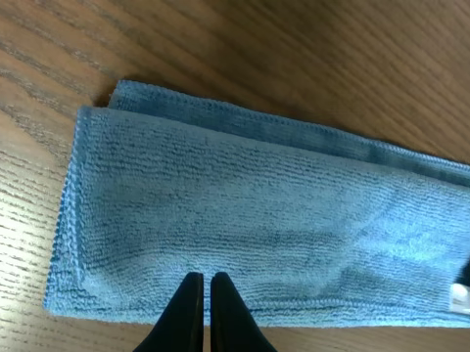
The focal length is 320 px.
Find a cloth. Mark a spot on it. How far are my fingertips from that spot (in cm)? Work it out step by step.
Where the fingertips would meet: at (202, 289), depth ≈ 9.5 cm
Cloth: at (343, 221), depth ≈ 18.0 cm
Ahead = object depth − fingertip depth = 18.0 − 9.5 = 8.5 cm
Right of the fingertips ≈ 7.9 cm
Down from the fingertips ≈ -0.8 cm
Distance = √(ahead² + right² + down²) = √(8.5² + 7.9² + (-0.8)²) = 11.6 cm
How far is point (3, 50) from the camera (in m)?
0.13
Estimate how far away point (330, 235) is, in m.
0.18
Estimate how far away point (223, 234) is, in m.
0.16
